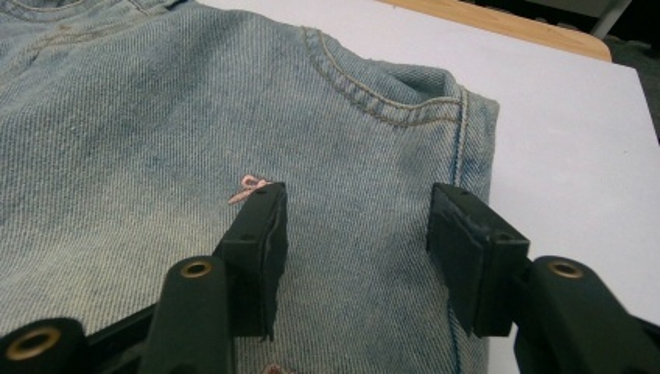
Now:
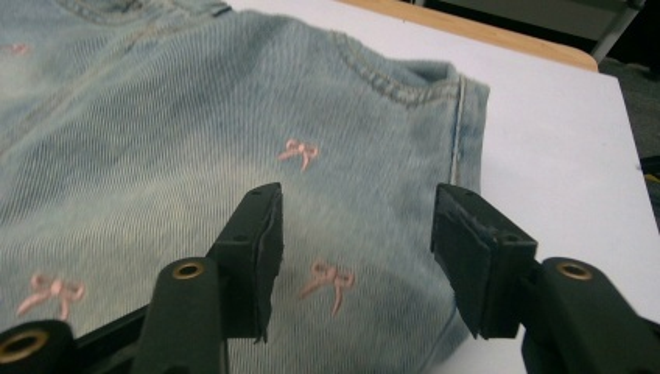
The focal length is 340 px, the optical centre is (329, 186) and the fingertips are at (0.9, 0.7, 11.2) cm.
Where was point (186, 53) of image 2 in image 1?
[103, 68]
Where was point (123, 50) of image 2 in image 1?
[25, 63]
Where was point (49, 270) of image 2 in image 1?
out of view
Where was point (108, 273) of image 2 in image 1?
out of view
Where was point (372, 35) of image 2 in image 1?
[355, 26]
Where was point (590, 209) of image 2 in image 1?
[612, 235]
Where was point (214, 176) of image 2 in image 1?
[144, 232]
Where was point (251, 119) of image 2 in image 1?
[196, 150]
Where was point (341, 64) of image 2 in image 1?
[312, 73]
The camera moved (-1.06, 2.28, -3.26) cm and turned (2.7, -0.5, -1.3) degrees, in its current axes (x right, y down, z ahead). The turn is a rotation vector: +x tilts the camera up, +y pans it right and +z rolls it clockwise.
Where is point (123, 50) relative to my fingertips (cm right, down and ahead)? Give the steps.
In image 1: (25, 63)
Lens distortion: small
Corrected for the turn = (25, 63) rotated by (-2.7, 0.5, 1.3) degrees = (38, 75)
Shift in x = 38 − 123 = -85 px
Pixels from centre = 38 − 329 = -291 px
Depth = (focal length × move right − pixels from centre × move ahead) / shift = (340 × (-1.06) − (-291) × (-3.26)) / (-85) = (-360.4 − 948.66) / (-85) = -1309.06 / (-85) = 15.4 cm
Right of the camera = (x − centre x) × depth / focal length = (123 − 329) × 15.4 / 340 = -9.3 cm
Down from the camera = (y − centre y) × depth / focal length = (50 − 186) × 15.4 / 340 = -6.2 cm
From the fingertips = (right, down, depth) − fingertips = (-9.3, -6.2, 15.4) − (0.9, 0.7, 11.2) = (-10.2, -6.9, 4.2) cm
Would the fingertips close on that exact spot? no
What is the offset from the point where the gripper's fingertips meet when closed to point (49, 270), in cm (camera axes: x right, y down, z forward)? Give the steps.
In image 1: out of view, so can't triangulate
Depth ≈ 11.8 cm
Right of the camera ≈ -9.9 cm
Down from the camera ≈ 2.9 cm
From the fingertips = (right, down, depth) − fingertips = (-9.9, 2.9, 11.8) − (0.9, 0.7, 11.2) = (-10.8, 2.2, 0.6) cm
Would the fingertips close on that exact spot? no
